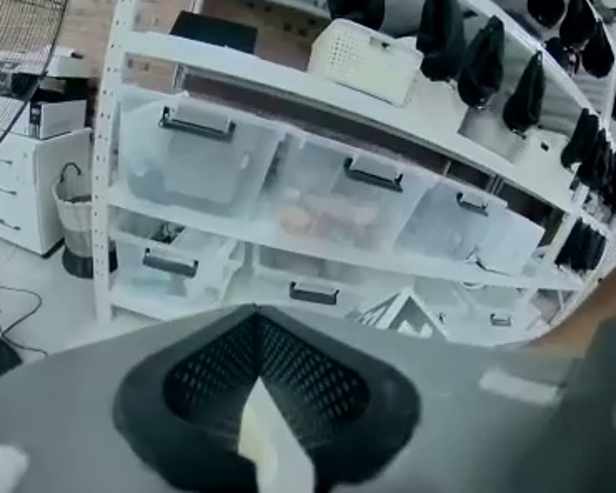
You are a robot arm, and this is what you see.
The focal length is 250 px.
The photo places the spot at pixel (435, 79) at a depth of 52cm.
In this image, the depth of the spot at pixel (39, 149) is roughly 56cm.
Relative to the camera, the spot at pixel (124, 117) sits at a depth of 42cm.
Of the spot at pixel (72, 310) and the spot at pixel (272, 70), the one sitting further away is the spot at pixel (72, 310).
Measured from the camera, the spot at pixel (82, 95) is 74cm away.
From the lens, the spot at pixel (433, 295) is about 107cm away.
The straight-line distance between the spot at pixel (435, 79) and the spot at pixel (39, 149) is 135cm.
